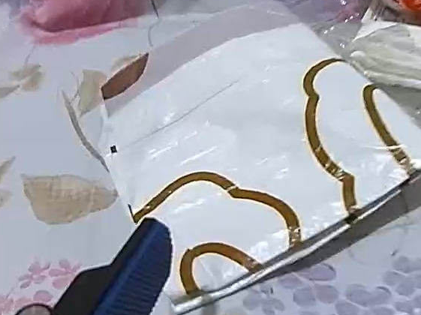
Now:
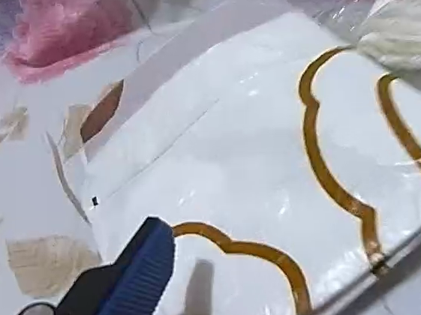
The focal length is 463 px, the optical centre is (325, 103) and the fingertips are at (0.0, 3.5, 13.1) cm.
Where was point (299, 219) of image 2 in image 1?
[295, 178]
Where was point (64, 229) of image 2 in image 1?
[80, 170]
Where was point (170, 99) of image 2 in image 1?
[191, 76]
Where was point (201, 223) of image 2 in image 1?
[214, 173]
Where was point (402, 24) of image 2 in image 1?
[384, 48]
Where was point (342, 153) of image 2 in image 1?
[333, 134]
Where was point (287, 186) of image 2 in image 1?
[288, 153]
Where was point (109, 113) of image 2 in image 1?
[131, 79]
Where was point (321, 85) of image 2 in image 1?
[320, 83]
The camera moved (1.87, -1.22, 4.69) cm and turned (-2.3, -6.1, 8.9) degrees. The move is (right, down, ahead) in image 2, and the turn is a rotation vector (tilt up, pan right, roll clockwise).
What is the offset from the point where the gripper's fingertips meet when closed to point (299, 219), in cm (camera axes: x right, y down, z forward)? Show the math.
In image 1: (295, 178)
Lens distortion: small
Corrected for the turn = (295, 178) rotated by (2.3, 6.1, -8.9) degrees = (355, 159)
Disparity in y = 159 − 219 = -60 px
Pixels from centre = 159 − 103 = 56 px
Depth = (focal length × move down − pixels from centre × move ahead) ÷ disparity = (463 × (-1.22) − 56 × 4.69) ÷ (-60) = (-564.86 − 262.64) ÷ (-60) = -827.5 ÷ (-60) = 13.8 cm
Right of the camera = (x − centre x) × depth ÷ focal length = (299 − 325) × 13.8 ÷ 463 = -0.8 cm
Down from the camera = (y − centre y) × depth ÷ focal length = (219 − 103) × 13.8 ÷ 463 = 3.5 cm
Offset = (right, down, depth) − fingertips = (-0.8, 3.5, 13.8) − (0.0, 3.5, 13.1) = (-0.8, 0.0, 0.7) cm
If I closed now, would that point be between the fingertips? maybe
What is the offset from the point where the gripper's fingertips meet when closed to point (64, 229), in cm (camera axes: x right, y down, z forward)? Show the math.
In image 1: (80, 170)
Lens distortion: too large to triangulate
Estimated depth ≈ 16.7 cm
Right of the camera ≈ -11.0 cm
Down from the camera ≈ 5.3 cm
Offset = (right, down, depth) − fingertips = (-11.0, 5.3, 16.7) − (0.0, 3.5, 13.1) = (-11.0, 1.8, 3.6) cm
If I closed now, would that point be between the fingertips? no
